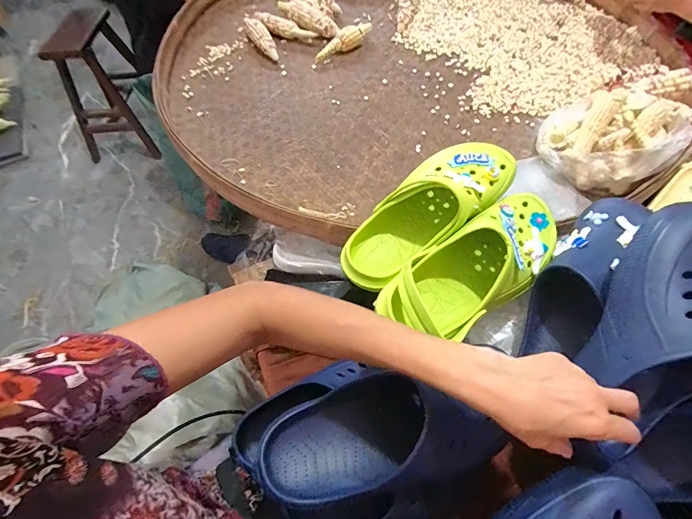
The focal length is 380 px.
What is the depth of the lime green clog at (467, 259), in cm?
46.4
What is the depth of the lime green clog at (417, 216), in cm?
51.0
